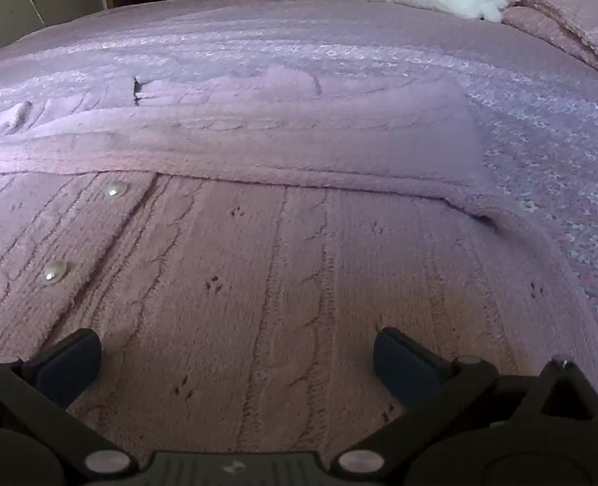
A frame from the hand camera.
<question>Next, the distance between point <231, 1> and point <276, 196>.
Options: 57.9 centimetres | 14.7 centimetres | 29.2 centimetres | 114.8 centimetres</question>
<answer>114.8 centimetres</answer>
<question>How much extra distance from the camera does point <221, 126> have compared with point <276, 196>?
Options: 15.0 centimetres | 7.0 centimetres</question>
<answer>7.0 centimetres</answer>
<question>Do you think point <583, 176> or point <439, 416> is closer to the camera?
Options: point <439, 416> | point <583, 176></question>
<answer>point <439, 416></answer>
